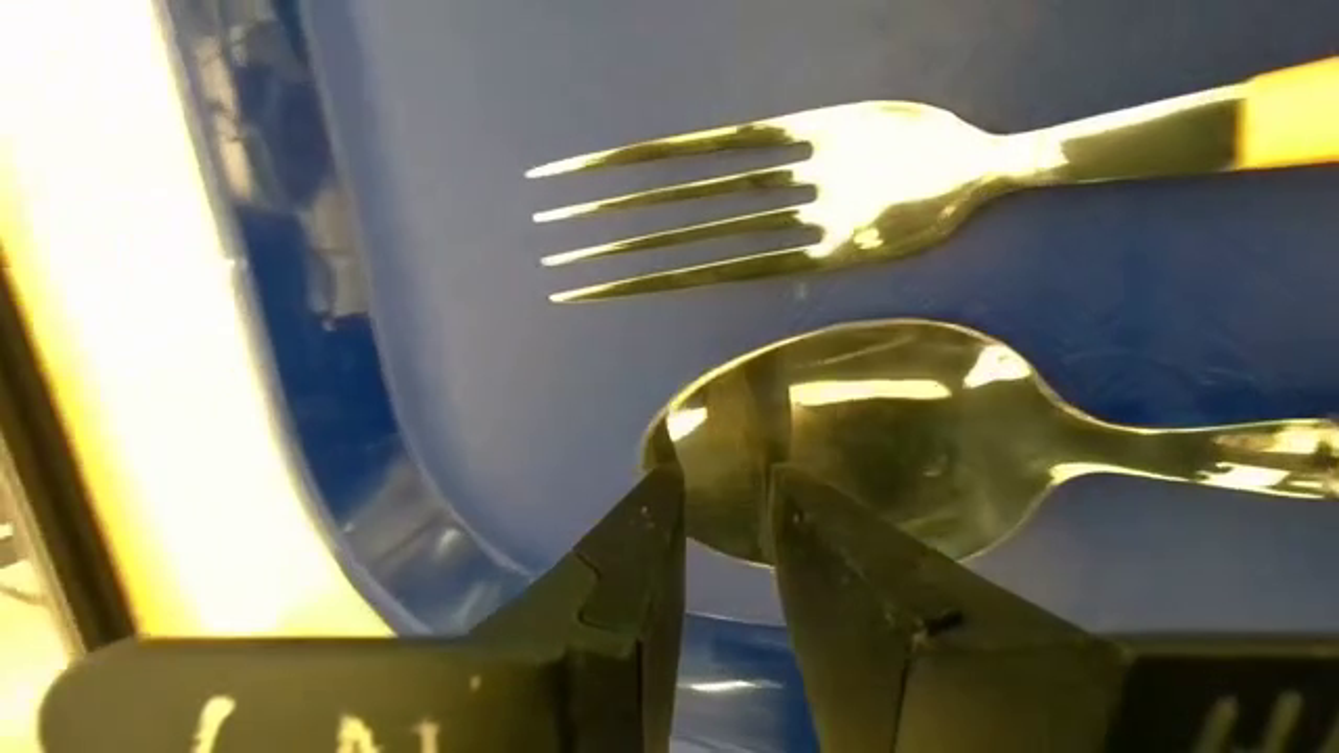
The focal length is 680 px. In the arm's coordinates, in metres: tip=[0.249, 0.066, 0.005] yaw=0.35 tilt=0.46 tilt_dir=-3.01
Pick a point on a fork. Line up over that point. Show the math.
Fork: pixel (837, 191)
Where the gripper would land: (746, 491)
Gap right in the image ≈ 0.009 m
Gap up in the image ≈ 0.048 m
Image right, in the arm's axes = (cos(yaw), sin(yaw)) = (cos(0.35), sin(0.35)) = (0.939, 0.343)
Image up, in the arm's axes = (-sin(yaw), cos(yaw)) = (-0.343, 0.939)
Move = gap right × image right + gap up × image up = 0.009 × (0.939, 0.343) + 0.048 × (-0.343, 0.939) = (-0.008, 0.048) m
New position = tip + move = (0.249, 0.066) + (-0.008, 0.048) = (0.241, 0.114) m
Length of the move = √((-0.008)² + 0.048²) = 0.049 m
Lined up to begin with (within 0.02 m)? 0.049 ≥ 0.02, so no
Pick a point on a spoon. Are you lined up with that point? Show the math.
Spoon: pixel (921, 448)
Where the gripper would land: (746, 491)
Gap right in the image ≈ 0.026 m
Gap up in the image ≈ 0.009 m
Image right, in the arm's axes = (cos(yaw), sin(yaw)) = (cos(0.35), sin(0.35)) = (0.939, 0.343)
Image up, in the arm's axes = (-sin(yaw), cos(yaw)) = (-0.343, 0.939)
Move = gap right × image right + gap up × image up = 0.026 × (0.939, 0.343) + 0.009 × (-0.343, 0.939) = (0.021, 0.017) m
New position = tip + move = (0.249, 0.066) + (0.021, 0.017) = (0.270, 0.083) m
Length of the move = √(0.021² + 0.017²) = 0.027 m
Lined up (within 0.02 m)? 0.027 ≥ 0.02, so no
